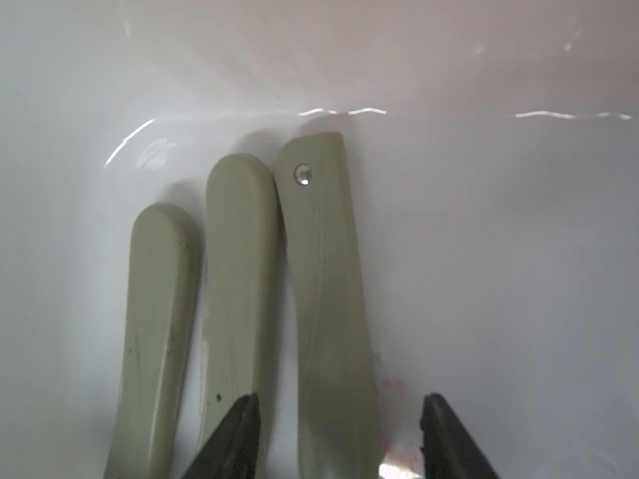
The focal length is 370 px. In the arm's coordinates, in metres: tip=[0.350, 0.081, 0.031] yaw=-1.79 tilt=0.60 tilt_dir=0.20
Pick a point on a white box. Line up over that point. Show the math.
White box: at (1, 50)
Where the gripper would land: (344, 411)
Gap right in the picture: about -0.069 m
Gap up in the picture: about 0.082 m
Picture right, in the arm's axes = (cos(yaw), sin(yaw)) = (cos(-1.79), sin(-1.79)) = (-0.217, -0.976)
Picture up, in the arm's axes = (-sin(yaw), cos(yaw)) = (0.976, -0.217)
Move = gap right * picture right + gap up * picture up = -0.069 * (-0.217, -0.976) + 0.082 * (0.976, -0.217) = (0.095, 0.050) m
Goal = tip + move = (0.350, 0.081) + (0.095, 0.050) = (0.445, 0.131) m
Length of the move = sqrt(0.095^2 + 0.050^2) = 0.107 m
Lined up before the move (within 0.02 m)? 0.107 >= 0.02, so no
